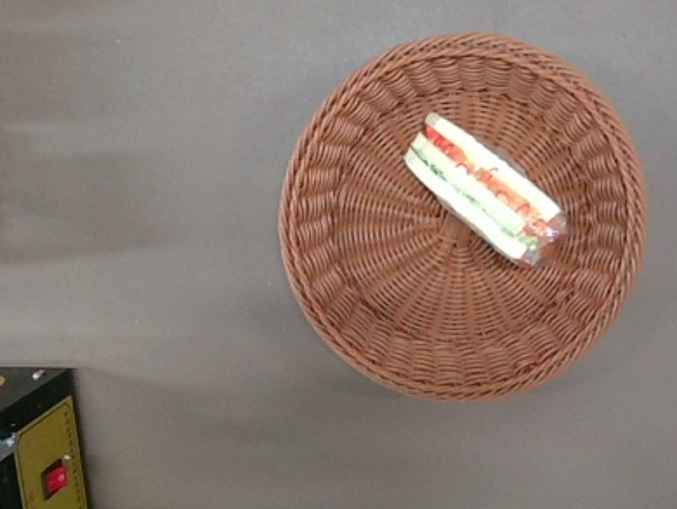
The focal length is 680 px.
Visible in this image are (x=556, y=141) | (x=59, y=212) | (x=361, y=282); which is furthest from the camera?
(x=59, y=212)

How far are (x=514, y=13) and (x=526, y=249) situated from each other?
220 mm

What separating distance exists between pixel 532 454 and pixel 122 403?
397mm

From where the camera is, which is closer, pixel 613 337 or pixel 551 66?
pixel 551 66

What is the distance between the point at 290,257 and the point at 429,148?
143 mm

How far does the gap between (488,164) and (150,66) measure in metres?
0.305

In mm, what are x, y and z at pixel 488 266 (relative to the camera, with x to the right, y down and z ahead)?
(131, 11, 580)

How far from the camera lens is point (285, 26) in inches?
23.13

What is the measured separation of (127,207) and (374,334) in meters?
0.248

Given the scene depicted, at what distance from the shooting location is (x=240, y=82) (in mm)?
600

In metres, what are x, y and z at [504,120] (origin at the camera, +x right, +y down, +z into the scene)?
(0.138, -0.110, 0.558)

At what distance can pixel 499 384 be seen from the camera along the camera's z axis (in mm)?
557

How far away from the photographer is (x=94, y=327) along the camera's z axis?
65.2 centimetres

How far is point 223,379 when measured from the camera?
2.113 feet

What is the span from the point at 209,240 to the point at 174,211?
39 millimetres

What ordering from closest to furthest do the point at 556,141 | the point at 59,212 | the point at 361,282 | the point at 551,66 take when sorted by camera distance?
the point at 551,66
the point at 556,141
the point at 361,282
the point at 59,212

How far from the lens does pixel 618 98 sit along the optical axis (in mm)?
559

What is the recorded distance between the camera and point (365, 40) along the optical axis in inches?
22.84

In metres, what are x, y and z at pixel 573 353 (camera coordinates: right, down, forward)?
(0.196, 0.082, 0.540)

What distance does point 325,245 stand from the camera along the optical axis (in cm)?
58.8

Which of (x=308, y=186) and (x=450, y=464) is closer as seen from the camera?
(x=308, y=186)

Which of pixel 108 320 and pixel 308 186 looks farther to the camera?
pixel 108 320

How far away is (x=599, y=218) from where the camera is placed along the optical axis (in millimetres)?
547
